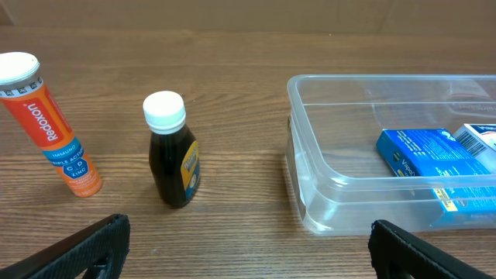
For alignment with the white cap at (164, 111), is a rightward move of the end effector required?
Nope.
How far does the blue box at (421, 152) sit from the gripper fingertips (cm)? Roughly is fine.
26
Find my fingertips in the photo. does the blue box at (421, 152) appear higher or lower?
Higher.
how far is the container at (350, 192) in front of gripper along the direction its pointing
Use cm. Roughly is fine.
7
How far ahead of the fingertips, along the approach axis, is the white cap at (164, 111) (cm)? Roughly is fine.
10
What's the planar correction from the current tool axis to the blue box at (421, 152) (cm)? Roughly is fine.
19 to the right / 6 down
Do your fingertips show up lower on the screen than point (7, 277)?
Nope.
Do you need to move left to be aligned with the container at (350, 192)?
Nope.
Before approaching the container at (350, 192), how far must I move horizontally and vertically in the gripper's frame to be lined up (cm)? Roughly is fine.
7 to the right / 4 down
